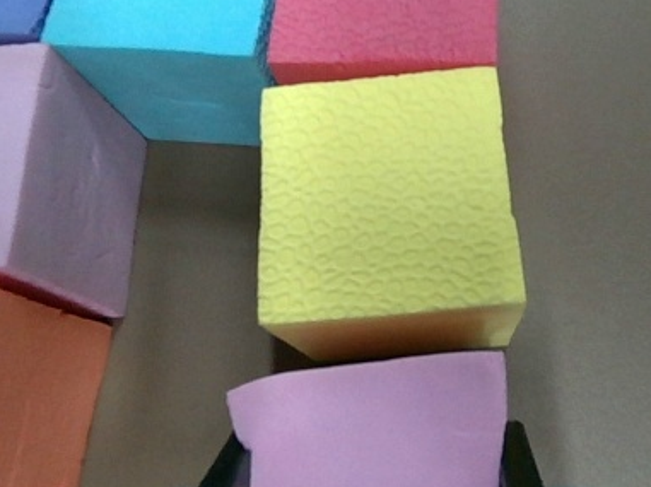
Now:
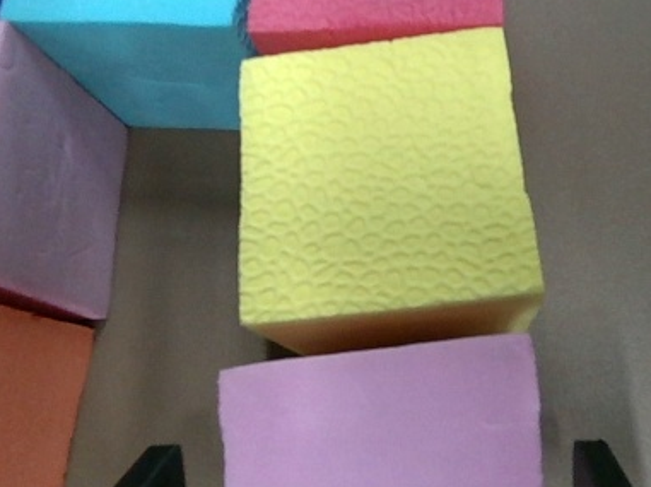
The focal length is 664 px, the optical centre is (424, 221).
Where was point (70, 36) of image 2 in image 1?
[105, 59]
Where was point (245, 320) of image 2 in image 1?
[263, 320]
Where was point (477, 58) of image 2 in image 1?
[472, 94]
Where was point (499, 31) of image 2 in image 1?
[493, 70]
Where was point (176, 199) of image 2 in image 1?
[191, 208]
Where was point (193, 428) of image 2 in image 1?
[204, 420]
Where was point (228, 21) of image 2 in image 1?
[249, 51]
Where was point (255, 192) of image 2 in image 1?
[273, 207]
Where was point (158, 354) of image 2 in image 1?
[171, 351]
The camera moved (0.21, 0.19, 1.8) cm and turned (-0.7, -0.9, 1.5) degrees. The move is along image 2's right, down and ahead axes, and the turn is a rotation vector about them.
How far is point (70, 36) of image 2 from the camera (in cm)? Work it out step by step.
Same point in image 1: (105, 59)
Lens distortion: small
Corrected for the turn = (105, 59) rotated by (0.7, 0.9, -1.5) degrees = (113, 60)
Disparity in x = 113 - 70 = 43 px
Pixels from centre = 113 - 424 = -311 px
Depth = (focal length * move right - pixels from centre * move ahead) / disparity = (664 * 0.21 - (-311) * 1.8) / 43 = (139.44 - (-559.8)) / 43 = 699.24 / 43 = 16.3 cm
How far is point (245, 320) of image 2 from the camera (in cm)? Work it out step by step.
Same point in image 1: (263, 320)
Lens distortion: small
Corrected for the turn = (263, 320) rotated by (0.7, 0.9, -1.5) degrees = (277, 315)
Disparity in x = 277 - 245 = 32 px
Pixels from centre = 277 - 424 = -147 px
Depth = (focal length * move right - pixels from centre * move ahead) / disparity = (664 * 0.21 - (-147) * 1.8) / 32 = (139.44 - (-264.6)) / 32 = 404.04 / 32 = 12.6 cm
